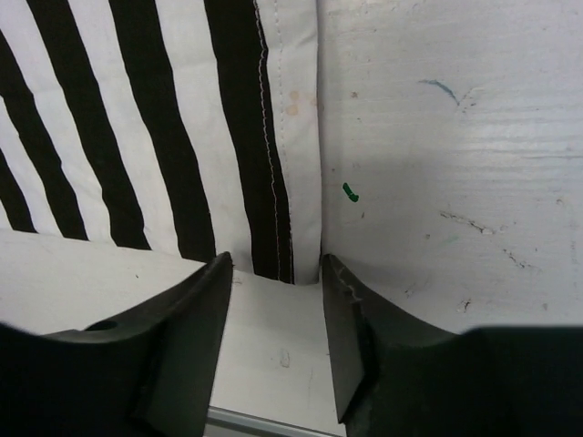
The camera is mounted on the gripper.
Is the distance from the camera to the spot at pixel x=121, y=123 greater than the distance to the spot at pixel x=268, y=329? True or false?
false
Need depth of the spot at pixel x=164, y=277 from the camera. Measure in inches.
7.4 inches
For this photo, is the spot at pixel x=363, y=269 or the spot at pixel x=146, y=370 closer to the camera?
the spot at pixel x=146, y=370
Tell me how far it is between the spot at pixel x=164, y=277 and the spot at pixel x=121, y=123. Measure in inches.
3.2 inches
